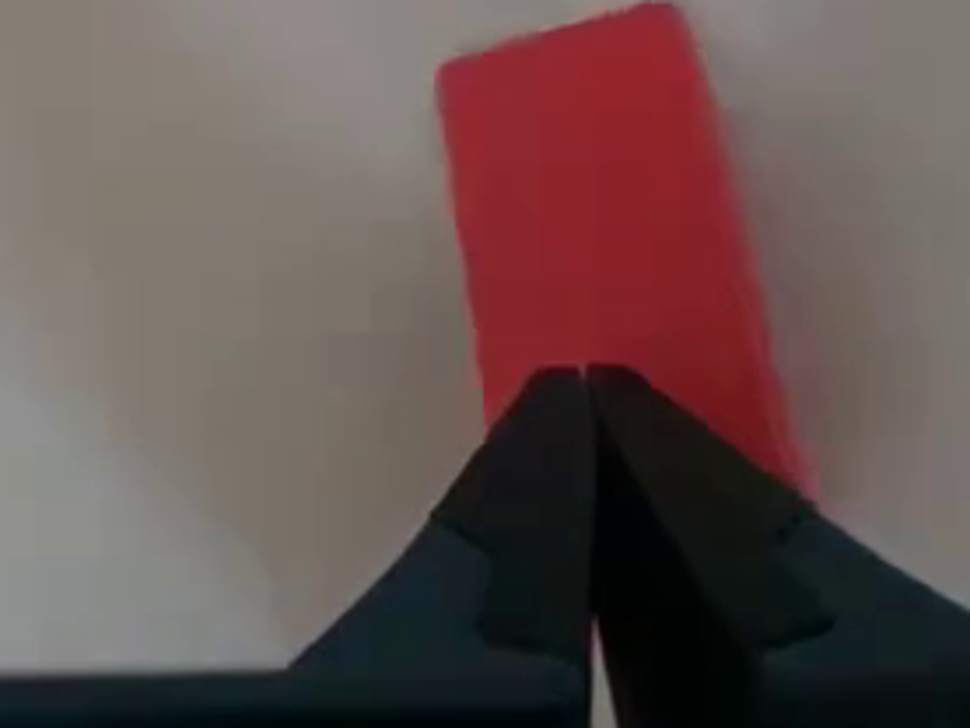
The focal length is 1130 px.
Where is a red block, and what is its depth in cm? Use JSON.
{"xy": [597, 201], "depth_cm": 11.2}
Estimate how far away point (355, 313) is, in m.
0.126
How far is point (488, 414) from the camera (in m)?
0.114
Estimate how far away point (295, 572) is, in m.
0.130
